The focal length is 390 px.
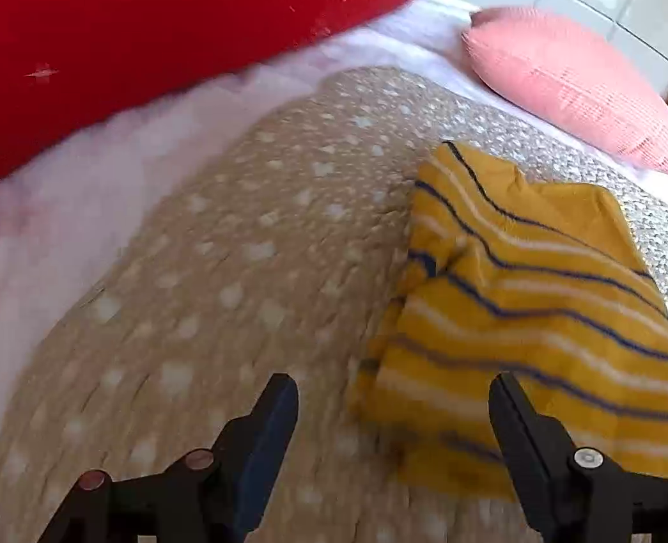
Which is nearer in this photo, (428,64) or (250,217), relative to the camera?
(250,217)

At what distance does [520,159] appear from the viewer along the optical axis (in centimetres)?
40.9

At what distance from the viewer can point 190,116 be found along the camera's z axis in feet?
1.124

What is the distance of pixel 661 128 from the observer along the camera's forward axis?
40.6 cm

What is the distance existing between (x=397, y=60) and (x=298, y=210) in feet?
1.277

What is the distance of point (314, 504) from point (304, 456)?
25 millimetres

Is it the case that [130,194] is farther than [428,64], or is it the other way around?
[428,64]

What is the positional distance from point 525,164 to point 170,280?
1.267ft

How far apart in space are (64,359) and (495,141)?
0.463 metres

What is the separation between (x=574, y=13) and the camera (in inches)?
56.37

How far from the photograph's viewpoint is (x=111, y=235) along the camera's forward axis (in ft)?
0.782

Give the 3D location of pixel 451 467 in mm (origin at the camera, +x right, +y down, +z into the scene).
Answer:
(52, 91, 161)

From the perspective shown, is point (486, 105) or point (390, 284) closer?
point (390, 284)

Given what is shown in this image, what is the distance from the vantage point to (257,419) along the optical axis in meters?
0.092

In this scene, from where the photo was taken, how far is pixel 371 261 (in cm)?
25.8

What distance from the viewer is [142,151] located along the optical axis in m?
0.297

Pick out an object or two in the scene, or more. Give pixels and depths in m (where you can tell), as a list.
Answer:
- small yellow garment [532, 322]
- pink cushion [576, 91]: 0.430 m
- red cushion [97, 21]
- beige dotted bedspread [193, 296]: 0.213 m

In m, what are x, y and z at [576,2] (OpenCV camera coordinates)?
(1.180, -1.416, 1.389)
